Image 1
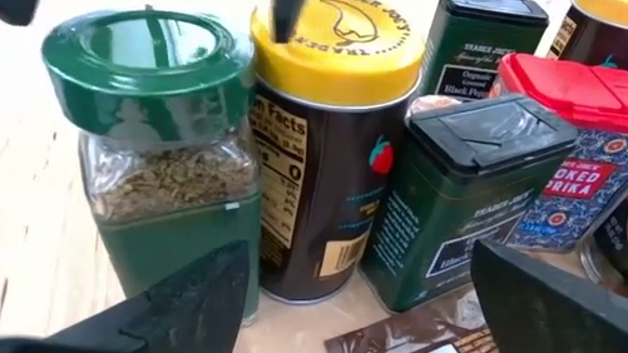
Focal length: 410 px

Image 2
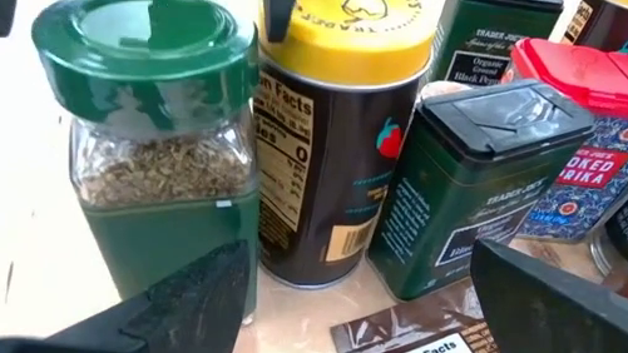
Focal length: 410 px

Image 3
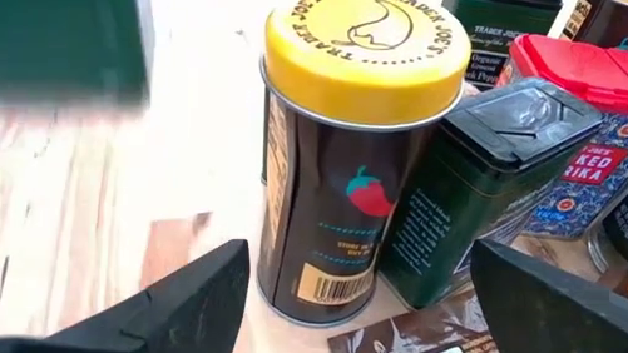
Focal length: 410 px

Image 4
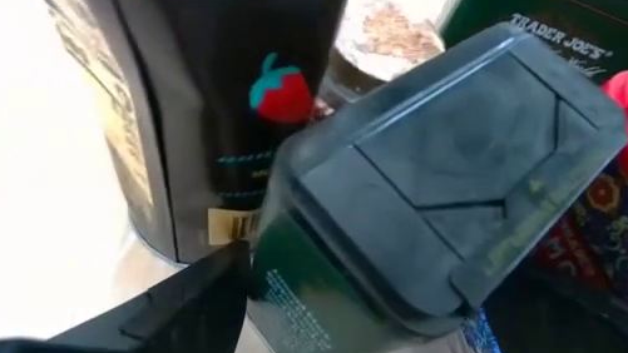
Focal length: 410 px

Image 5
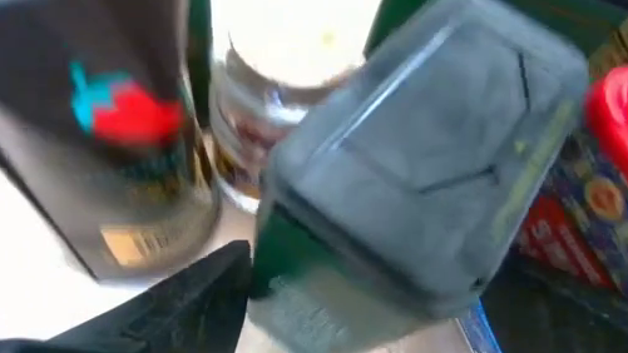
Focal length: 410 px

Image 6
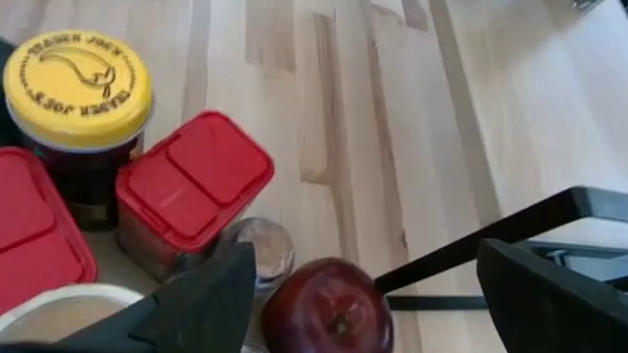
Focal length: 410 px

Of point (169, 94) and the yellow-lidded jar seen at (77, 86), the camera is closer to the yellow-lidded jar seen at (77, 86).
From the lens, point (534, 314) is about 7.8 centimetres away.
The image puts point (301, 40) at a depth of 36.2 centimetres.
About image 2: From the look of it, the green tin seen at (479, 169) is 11.5 centimetres from the camera.
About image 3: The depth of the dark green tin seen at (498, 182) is 11.4 centimetres.
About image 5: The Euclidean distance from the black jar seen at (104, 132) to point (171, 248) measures 4.9 centimetres.
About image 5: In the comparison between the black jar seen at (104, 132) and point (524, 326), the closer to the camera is the black jar seen at (104, 132).
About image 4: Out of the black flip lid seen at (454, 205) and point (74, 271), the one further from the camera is point (74, 271).
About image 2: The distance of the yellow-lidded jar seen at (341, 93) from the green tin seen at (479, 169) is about 4.8 centimetres.
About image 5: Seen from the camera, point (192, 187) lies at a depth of 9.2 centimetres.
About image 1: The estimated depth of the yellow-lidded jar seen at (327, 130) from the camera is 10.5 centimetres.
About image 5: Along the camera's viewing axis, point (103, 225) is 8.2 centimetres out.
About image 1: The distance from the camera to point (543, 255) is 19.8 centimetres.
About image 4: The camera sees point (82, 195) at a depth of 12.3 centimetres.
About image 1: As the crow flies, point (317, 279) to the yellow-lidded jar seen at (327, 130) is 7.0 centimetres.
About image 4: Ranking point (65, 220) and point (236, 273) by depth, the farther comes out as point (65, 220).
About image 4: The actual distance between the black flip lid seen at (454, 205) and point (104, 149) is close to 11.5 centimetres.
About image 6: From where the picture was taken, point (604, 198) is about 13.2 centimetres away.
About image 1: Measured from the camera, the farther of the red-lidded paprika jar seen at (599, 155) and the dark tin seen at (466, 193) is the red-lidded paprika jar.
